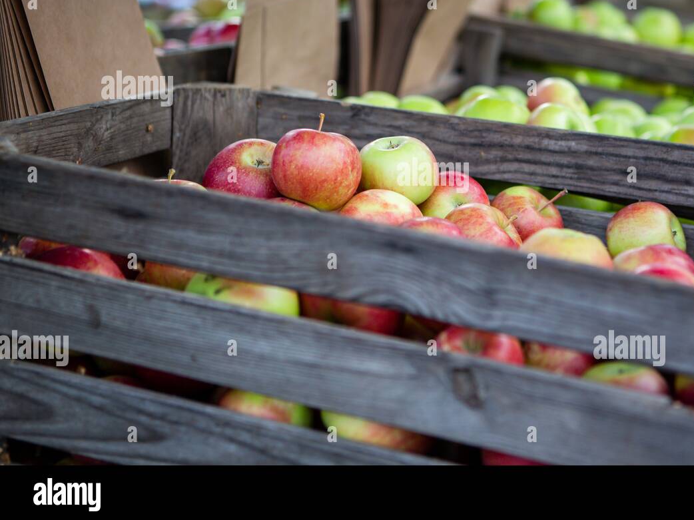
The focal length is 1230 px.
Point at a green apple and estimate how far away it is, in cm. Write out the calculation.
Pixel: (246, 294)
Opposite edges: (187, 283), (300, 305)
Span in the image = √((300 - 187)² + (305 - 283)²) = 115 px
Actual span ≈ 7.8 cm
Distance = focal length · actual span / span in the image = 1230 · 7.8 / 115 = 83.4 cm
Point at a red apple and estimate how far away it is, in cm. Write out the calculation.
Pixel: (375, 433)
Opposite edges: (322, 420), (429, 447)
Span in the image = √((429 - 322)² + (447 - 420)²) = 110 px
Actual span ≈ 7.3 cm
Distance = focal length · actual span / span in the image = 1230 · 7.3 / 110 = 81.6 cm
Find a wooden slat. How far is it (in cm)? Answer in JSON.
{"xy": [553, 156], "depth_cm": 102.1}
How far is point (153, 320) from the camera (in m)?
0.809
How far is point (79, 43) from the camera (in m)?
1.030
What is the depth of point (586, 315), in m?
0.752
